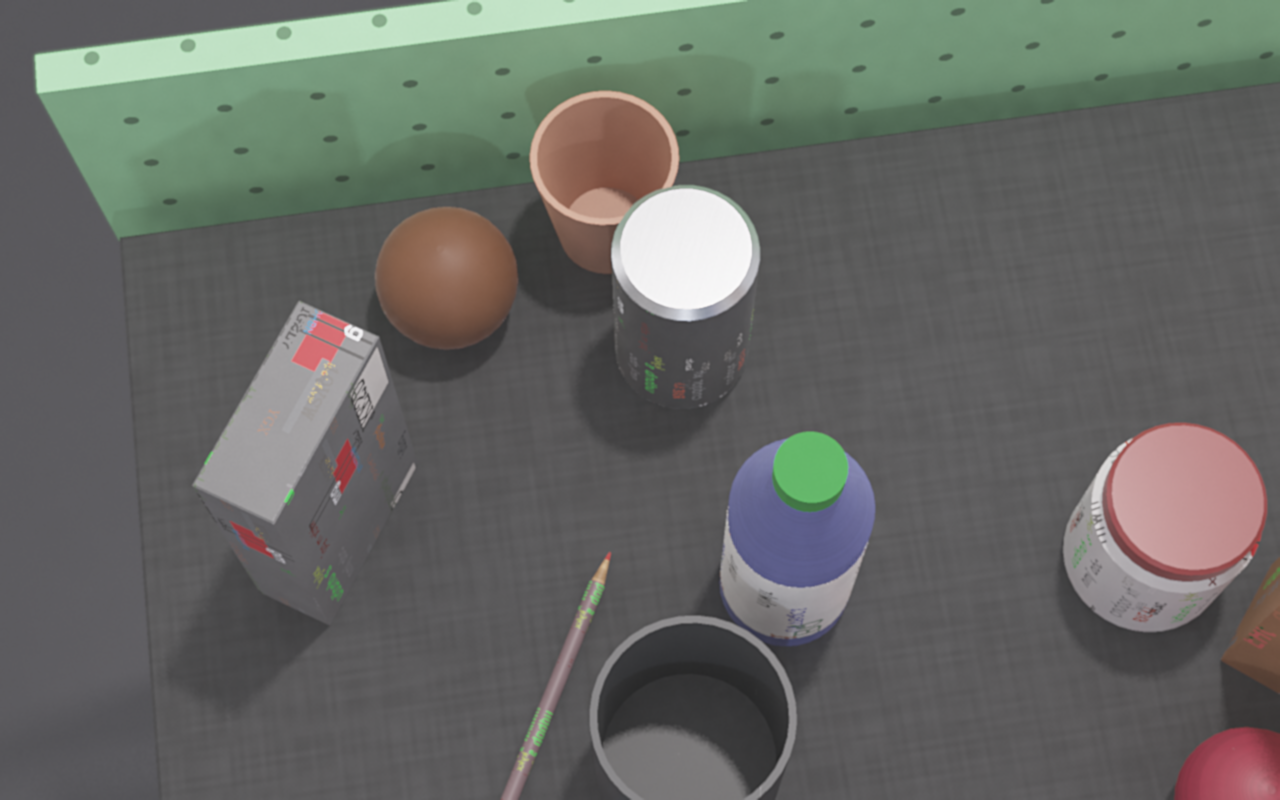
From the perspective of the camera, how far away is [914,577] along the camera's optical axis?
3.381ft

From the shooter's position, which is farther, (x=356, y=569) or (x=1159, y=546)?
(x=356, y=569)

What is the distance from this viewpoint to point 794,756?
1001 mm

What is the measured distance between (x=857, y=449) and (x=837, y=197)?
0.447ft

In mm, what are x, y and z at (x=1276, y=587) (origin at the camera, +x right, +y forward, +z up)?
(285, 965, -84)

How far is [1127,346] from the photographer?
107.1 centimetres

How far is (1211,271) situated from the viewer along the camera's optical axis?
1085 mm

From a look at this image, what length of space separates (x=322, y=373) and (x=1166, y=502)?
370 millimetres

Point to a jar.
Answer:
[1165, 527]

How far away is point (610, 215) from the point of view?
109.2 cm

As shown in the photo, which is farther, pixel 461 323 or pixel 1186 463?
pixel 461 323

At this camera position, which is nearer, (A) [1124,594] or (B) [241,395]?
(A) [1124,594]

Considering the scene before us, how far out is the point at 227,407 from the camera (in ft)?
3.482

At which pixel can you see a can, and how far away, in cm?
(683, 295), 94.9 cm

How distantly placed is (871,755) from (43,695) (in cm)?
113.9

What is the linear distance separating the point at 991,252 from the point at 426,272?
0.948 feet

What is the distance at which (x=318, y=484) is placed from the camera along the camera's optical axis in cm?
90.4

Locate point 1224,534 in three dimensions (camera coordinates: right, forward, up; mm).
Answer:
(255, 938, -59)

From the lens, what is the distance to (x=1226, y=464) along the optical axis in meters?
0.949
